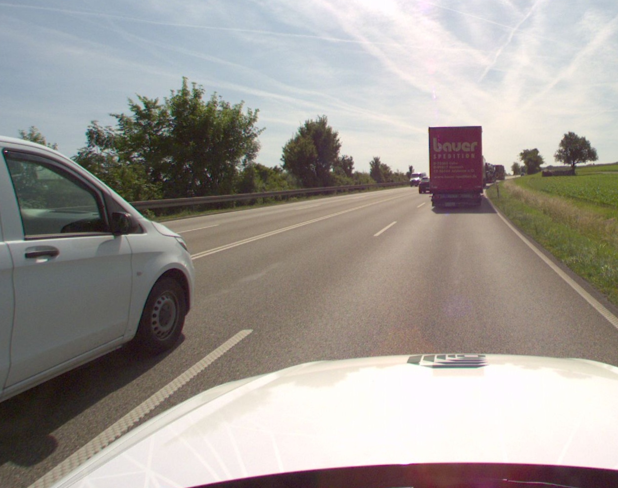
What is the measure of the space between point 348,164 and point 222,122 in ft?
111

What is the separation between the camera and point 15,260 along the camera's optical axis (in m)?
3.53

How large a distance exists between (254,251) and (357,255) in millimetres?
2513

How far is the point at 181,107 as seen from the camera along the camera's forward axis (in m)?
30.0

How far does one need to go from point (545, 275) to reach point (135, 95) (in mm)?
26846

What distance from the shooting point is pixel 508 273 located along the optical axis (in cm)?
709

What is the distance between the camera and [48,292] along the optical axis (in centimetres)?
370

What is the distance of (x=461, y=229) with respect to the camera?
1338cm

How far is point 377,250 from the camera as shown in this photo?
10.3m

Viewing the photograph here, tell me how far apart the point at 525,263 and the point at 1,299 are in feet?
22.7

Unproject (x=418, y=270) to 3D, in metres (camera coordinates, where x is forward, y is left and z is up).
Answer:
(7.79, -1.80, -0.45)

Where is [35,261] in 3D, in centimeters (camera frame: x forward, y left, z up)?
(368, 165, -8)

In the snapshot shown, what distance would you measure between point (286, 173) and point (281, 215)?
2263 cm

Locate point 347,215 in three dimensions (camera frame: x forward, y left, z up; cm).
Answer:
(2031, -165, 113)

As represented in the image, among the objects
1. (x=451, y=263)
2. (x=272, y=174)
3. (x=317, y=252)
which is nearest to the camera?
(x=451, y=263)

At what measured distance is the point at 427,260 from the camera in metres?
8.55

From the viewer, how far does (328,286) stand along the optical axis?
7.01 m

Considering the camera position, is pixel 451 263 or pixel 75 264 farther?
pixel 451 263

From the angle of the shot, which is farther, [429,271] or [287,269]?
[287,269]

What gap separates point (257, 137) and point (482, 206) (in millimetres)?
16496

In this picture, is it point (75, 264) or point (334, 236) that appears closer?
point (75, 264)

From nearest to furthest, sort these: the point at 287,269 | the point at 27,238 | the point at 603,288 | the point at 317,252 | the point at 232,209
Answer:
1. the point at 27,238
2. the point at 603,288
3. the point at 287,269
4. the point at 317,252
5. the point at 232,209

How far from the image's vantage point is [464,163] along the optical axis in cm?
2125
